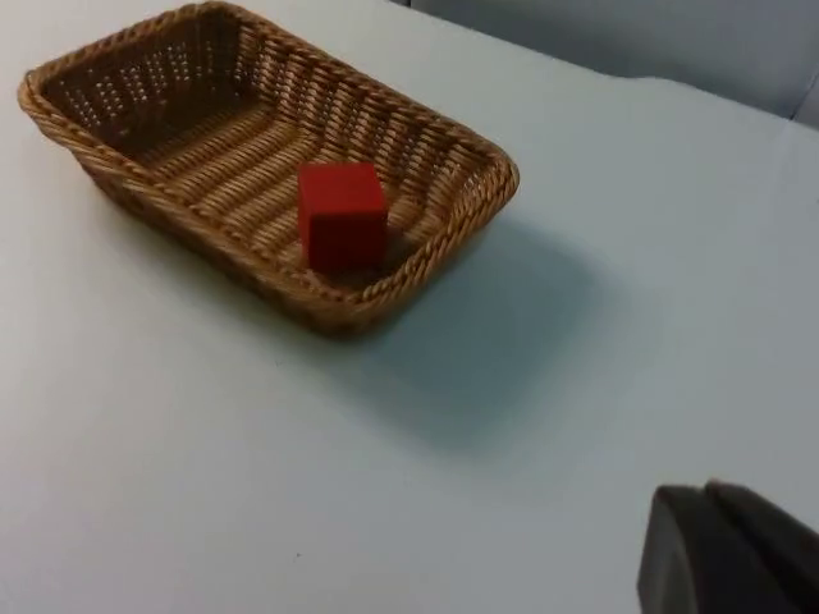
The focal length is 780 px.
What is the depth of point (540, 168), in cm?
65.6
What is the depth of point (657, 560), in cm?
11.5
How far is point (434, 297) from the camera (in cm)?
54.0
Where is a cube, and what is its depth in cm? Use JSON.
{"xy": [342, 211], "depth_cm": 49.2}
